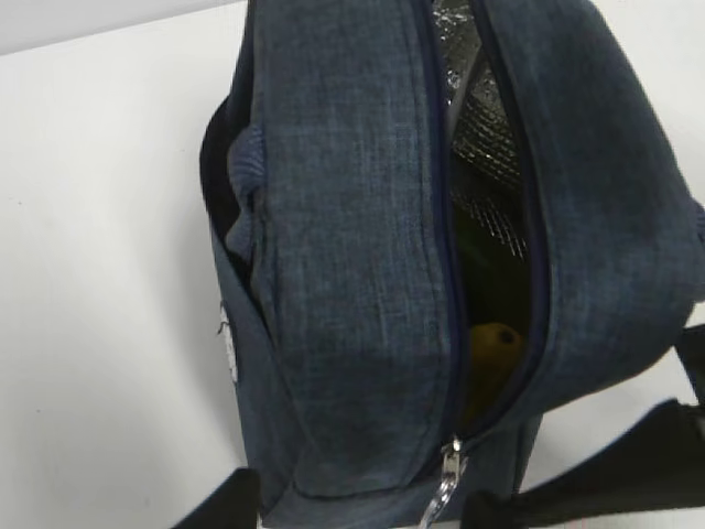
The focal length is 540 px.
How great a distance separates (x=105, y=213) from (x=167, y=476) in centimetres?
16.6

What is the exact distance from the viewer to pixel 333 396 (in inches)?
4.99

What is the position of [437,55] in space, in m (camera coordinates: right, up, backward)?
(0.022, 0.048, -0.137)

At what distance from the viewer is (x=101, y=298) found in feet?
1.023

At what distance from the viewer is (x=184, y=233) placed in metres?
0.341

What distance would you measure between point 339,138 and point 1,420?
0.249m

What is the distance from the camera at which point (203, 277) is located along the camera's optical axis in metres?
0.326

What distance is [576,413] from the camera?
311mm

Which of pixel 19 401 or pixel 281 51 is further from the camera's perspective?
pixel 19 401

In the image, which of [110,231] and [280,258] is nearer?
[280,258]

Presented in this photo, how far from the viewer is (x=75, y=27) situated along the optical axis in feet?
1.404

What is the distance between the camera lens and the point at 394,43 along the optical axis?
137 mm

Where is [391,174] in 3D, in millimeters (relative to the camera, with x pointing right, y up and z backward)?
(9, 17, -126)

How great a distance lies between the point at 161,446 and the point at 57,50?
31.1 cm

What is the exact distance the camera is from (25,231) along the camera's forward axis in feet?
1.077

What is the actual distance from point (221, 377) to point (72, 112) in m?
0.223

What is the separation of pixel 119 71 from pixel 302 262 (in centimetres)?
35.7

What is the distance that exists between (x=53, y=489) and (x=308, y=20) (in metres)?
0.246

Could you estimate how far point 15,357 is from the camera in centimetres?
28.8

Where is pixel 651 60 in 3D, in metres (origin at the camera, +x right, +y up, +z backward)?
(0.272, 0.171, -0.498)

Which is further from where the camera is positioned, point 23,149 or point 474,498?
point 23,149
